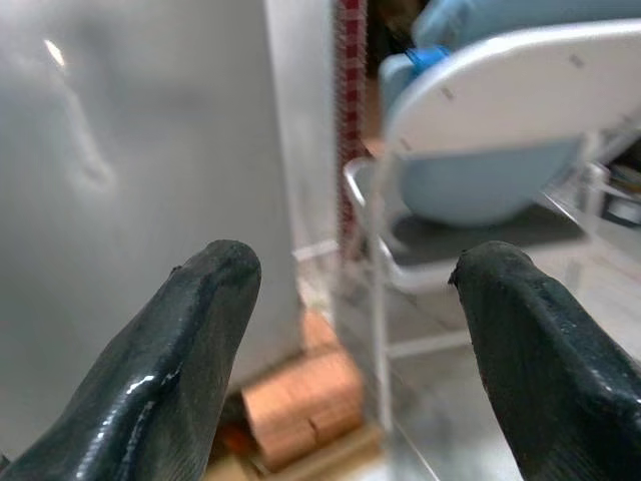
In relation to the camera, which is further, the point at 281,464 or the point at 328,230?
the point at 328,230

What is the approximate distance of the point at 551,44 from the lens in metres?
0.428

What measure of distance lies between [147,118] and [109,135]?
40 millimetres

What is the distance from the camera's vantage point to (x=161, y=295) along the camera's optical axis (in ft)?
0.231

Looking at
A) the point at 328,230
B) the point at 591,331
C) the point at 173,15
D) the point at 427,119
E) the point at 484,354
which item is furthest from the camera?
the point at 328,230

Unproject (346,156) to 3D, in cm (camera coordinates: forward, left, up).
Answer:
(106.2, -6.5, 21.3)

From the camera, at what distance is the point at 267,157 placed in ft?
1.644

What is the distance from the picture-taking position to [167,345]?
6.0 centimetres

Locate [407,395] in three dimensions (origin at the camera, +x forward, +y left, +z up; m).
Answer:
(0.905, -0.193, -0.354)

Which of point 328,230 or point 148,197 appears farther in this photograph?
point 328,230

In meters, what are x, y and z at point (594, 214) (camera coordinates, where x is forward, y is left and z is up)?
(0.774, -0.527, 0.044)

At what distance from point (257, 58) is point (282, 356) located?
511 millimetres

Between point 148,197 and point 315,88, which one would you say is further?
point 315,88

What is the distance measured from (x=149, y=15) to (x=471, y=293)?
390mm

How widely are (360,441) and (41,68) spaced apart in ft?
2.528

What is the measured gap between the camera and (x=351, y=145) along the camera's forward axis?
3.447 feet

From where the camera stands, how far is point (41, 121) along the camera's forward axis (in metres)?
0.356

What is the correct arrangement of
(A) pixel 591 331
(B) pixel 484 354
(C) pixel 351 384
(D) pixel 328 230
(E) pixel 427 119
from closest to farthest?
1. (A) pixel 591 331
2. (B) pixel 484 354
3. (E) pixel 427 119
4. (C) pixel 351 384
5. (D) pixel 328 230

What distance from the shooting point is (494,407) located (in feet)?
0.267

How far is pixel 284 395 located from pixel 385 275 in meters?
0.278

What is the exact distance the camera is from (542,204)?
806mm

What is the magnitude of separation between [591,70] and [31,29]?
57.2cm

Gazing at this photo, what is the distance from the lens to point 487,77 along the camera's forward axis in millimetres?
451
